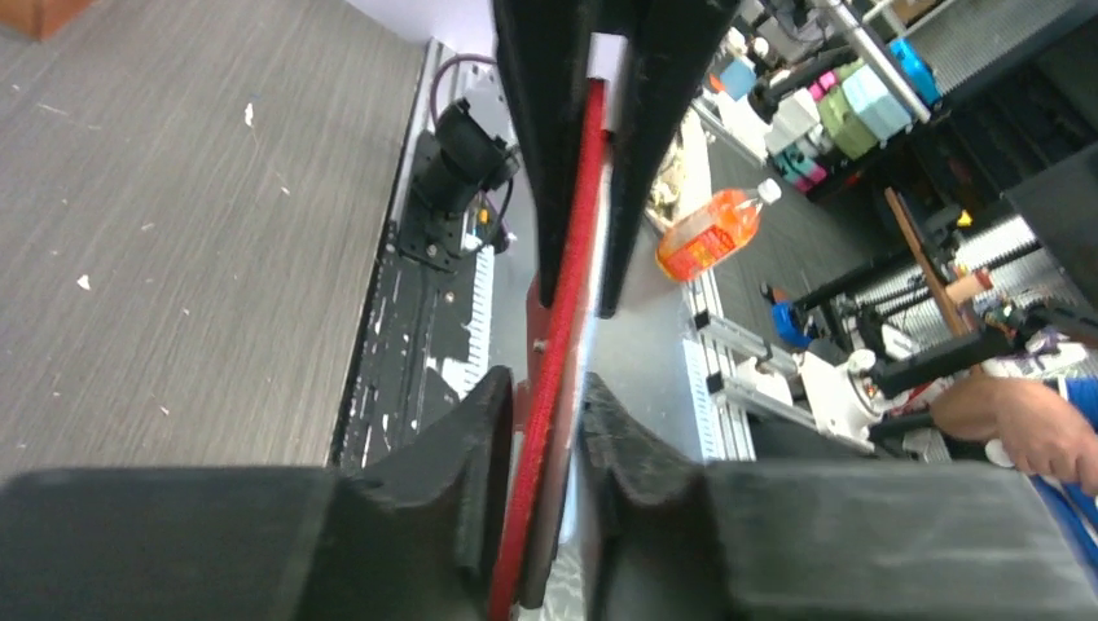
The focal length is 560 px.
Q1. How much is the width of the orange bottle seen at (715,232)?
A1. 8.3 cm wide.

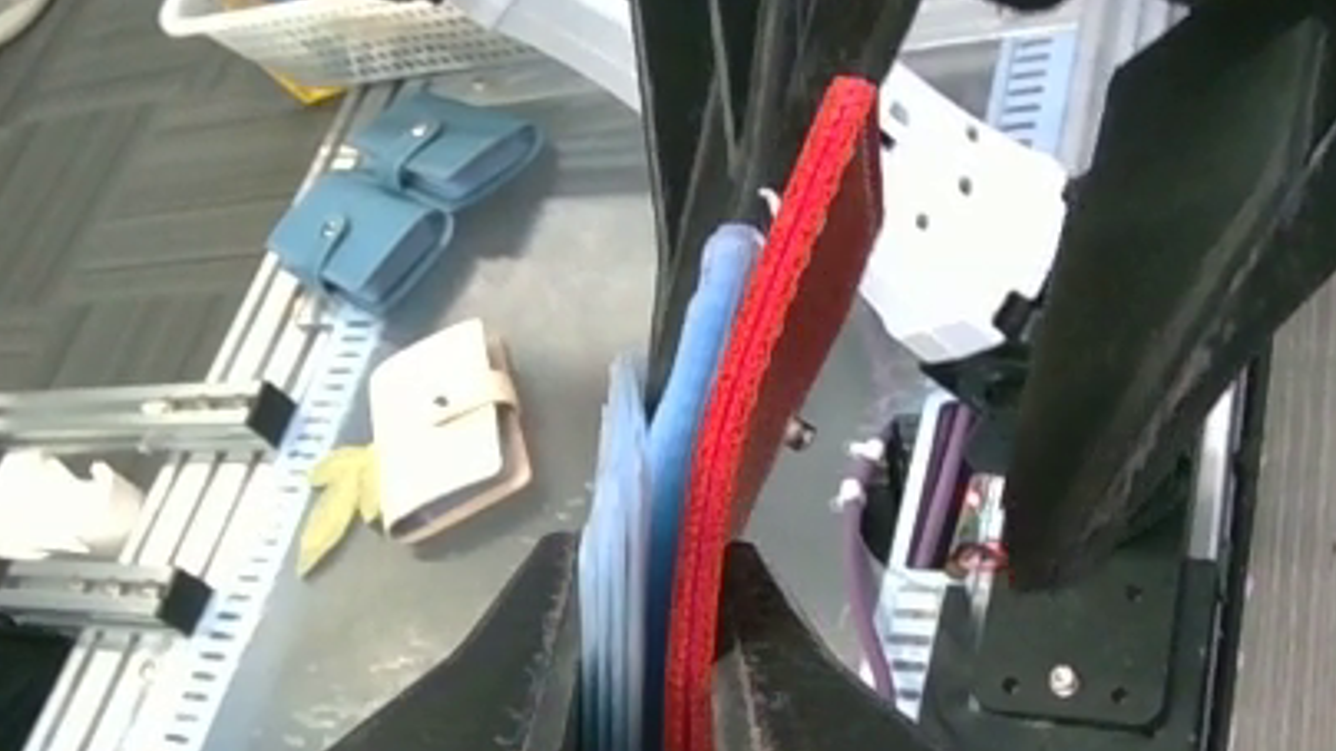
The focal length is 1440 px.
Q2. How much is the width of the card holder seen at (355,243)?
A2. 7.2 cm wide.

